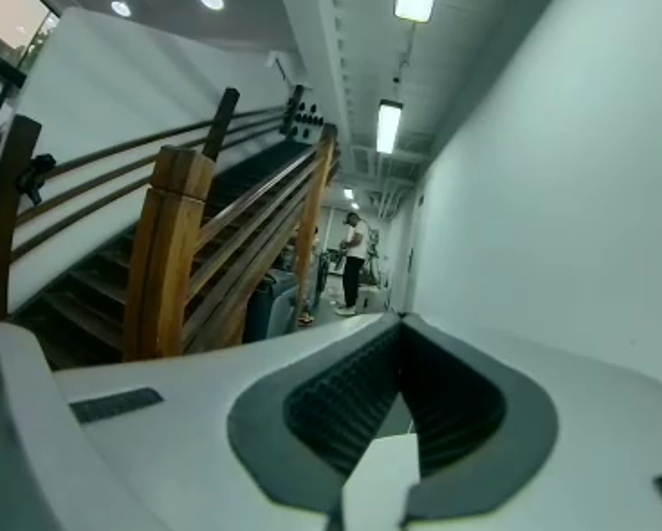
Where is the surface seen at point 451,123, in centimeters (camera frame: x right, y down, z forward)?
(108.3, -127.3, 206.8)

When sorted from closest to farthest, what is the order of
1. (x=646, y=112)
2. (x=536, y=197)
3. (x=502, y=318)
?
(x=646, y=112) → (x=536, y=197) → (x=502, y=318)

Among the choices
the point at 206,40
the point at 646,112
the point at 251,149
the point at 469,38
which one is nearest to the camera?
the point at 646,112

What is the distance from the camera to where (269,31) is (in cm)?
224.5

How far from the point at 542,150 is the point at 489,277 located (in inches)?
24.38

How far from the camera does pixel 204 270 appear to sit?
139.0 centimetres

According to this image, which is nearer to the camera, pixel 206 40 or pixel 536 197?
pixel 536 197

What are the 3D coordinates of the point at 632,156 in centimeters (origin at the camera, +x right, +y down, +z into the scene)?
(64.1, -19.0, 32.3)

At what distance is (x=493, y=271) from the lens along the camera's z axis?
42.79 inches

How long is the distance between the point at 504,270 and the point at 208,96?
10.993 feet

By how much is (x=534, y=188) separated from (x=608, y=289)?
1.607ft

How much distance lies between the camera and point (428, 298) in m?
2.310

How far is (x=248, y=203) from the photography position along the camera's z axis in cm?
156.4

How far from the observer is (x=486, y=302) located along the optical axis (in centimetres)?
113.2

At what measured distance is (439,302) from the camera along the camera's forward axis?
1.943 metres

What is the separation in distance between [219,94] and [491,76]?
3034 mm

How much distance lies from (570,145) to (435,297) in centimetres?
166.5

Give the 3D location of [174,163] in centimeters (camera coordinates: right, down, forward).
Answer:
(-56.3, -31.7, 88.2)

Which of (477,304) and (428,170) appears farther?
(428,170)

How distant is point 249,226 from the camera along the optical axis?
1706mm

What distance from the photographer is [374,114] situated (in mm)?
2688

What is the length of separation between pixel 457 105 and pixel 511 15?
1126 millimetres

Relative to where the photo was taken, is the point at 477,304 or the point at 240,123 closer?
the point at 477,304
